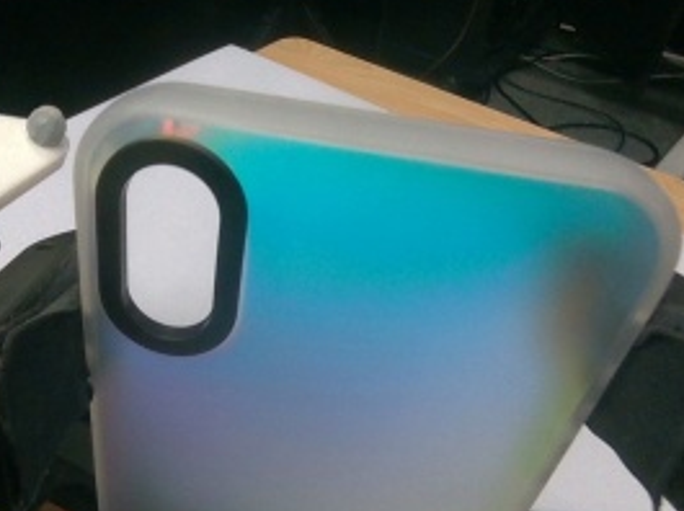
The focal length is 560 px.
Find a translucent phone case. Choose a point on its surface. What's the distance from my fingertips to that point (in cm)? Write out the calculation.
Where the fingertips would meet: pixel (308, 261), depth ≈ 11.2 cm
Translucent phone case: pixel (391, 308), depth ≈ 6.8 cm
Forward = object depth - fingertip depth = 6.8 - 11.2 = -4.4 cm
Right of the fingertips ≈ 0.7 cm
Down from the fingertips ≈ 0.3 cm
Total distance = √(forward² + right² + down²) = √((-4.4)² + 0.7² + 0.3²) = 4.5 cm
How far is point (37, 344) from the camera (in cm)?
6.8
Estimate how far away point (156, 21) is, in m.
1.263
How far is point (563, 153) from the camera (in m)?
0.061
